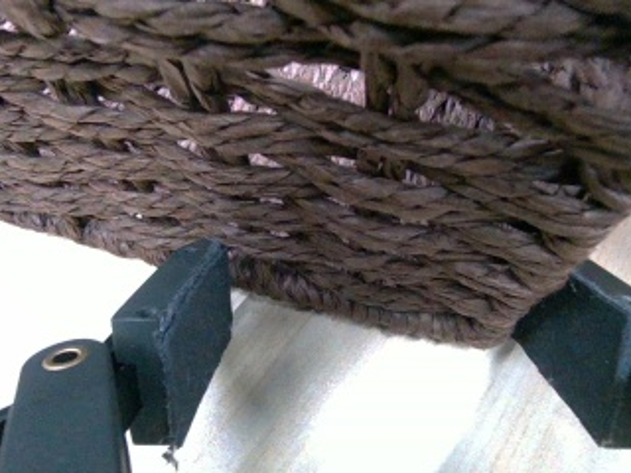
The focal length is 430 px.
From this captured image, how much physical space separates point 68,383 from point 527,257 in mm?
69

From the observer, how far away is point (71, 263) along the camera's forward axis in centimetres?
12.1

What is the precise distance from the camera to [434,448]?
0.303 feet

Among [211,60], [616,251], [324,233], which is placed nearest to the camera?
[211,60]

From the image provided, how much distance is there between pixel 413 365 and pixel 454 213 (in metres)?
0.046

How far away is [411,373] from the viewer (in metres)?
0.101

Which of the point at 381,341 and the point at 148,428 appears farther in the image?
the point at 381,341

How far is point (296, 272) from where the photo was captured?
0.104 m

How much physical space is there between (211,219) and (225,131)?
0.028m

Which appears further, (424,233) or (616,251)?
(616,251)

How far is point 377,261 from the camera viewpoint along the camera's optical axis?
0.286ft

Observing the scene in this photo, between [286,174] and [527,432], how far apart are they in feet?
0.253

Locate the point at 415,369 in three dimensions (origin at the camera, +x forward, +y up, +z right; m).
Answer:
(0.101, -0.032, 0.024)

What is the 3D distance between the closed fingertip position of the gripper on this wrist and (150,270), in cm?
5.9

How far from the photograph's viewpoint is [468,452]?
0.300 feet

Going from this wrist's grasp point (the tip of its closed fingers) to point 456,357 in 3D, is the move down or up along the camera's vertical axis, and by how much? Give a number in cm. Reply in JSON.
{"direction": "down", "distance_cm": 2.2}

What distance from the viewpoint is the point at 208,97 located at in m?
0.068

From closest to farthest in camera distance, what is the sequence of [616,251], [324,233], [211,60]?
[211,60], [324,233], [616,251]

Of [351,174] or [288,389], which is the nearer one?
[351,174]

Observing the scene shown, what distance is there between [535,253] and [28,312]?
0.399 ft

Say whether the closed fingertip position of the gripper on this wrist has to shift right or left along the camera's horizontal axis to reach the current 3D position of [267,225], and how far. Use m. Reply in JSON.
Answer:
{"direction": "left", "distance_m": 0.024}

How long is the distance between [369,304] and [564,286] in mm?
43

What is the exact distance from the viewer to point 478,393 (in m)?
0.098

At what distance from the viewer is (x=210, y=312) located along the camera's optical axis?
78mm

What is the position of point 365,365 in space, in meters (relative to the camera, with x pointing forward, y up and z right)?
(0.103, -0.031, 0.012)

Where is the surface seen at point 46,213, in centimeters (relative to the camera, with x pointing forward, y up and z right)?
(11.7, 0.6, -7.2)

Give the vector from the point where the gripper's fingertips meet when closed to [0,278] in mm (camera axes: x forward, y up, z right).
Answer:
(7, -4, -101)
